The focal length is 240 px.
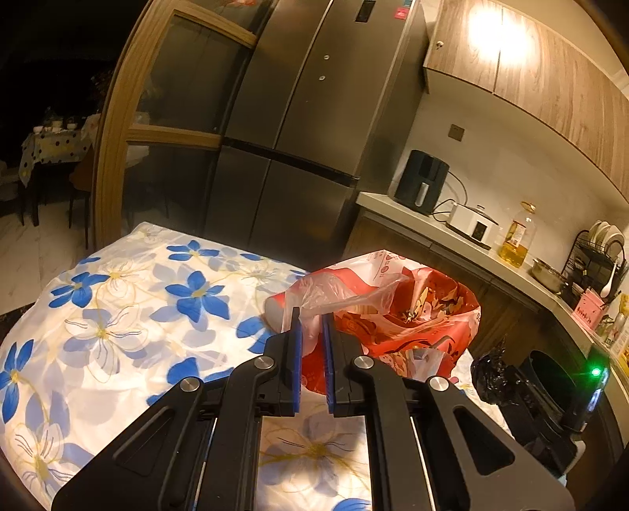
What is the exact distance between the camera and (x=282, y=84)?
0.830 meters

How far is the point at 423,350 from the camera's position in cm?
10.5

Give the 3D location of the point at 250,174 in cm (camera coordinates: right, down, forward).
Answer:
(-27.2, -36.2, 100.1)

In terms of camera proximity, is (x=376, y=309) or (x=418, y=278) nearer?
(x=376, y=309)

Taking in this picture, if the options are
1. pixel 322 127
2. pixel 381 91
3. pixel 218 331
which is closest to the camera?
pixel 218 331

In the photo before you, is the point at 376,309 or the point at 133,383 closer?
the point at 376,309

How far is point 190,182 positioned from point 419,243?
1164 mm

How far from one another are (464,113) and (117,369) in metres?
1.715

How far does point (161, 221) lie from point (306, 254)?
2.700 ft

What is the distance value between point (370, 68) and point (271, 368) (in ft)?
3.111

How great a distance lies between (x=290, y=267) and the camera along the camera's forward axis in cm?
51.8

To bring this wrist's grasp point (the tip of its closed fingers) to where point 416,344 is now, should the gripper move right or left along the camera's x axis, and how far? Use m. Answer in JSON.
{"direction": "right", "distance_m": 0.053}

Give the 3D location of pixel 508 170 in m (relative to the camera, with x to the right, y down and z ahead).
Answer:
(1.147, -0.508, 1.008)

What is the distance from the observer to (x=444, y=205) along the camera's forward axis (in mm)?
1170

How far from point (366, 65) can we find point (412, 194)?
643 mm

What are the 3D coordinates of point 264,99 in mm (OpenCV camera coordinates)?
(-212, -691, 887)

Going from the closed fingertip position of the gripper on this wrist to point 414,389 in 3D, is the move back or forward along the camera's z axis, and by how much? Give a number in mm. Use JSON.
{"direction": "back", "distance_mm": 64}

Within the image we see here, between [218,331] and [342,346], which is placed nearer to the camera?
[342,346]

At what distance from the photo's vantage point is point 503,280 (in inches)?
28.31

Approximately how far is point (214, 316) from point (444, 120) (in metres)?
1.527

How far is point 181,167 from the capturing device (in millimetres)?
1056

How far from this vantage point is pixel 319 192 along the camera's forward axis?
874 millimetres

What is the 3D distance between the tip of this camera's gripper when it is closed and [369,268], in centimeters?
4.6

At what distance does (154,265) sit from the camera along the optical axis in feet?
1.088

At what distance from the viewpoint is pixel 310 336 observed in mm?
111

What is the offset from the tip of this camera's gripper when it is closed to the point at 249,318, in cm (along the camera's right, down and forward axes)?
(-8.6, 4.9, 18.7)

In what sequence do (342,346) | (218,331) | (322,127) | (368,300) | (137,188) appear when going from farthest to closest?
(137,188) → (322,127) → (218,331) → (368,300) → (342,346)
